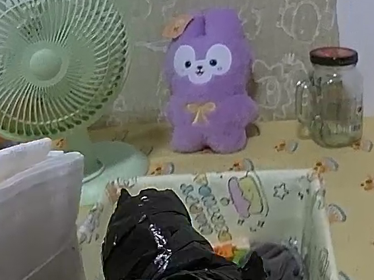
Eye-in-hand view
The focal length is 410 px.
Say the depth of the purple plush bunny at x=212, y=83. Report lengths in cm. 57.9 cm.
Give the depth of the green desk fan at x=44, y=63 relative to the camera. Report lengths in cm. 40.3 cm from the camera.
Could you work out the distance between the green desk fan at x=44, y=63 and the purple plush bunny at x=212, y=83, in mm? It comes to 259 mm.
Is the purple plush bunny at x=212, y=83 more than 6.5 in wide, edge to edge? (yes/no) No
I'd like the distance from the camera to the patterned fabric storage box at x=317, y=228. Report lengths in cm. About 29.2 cm.
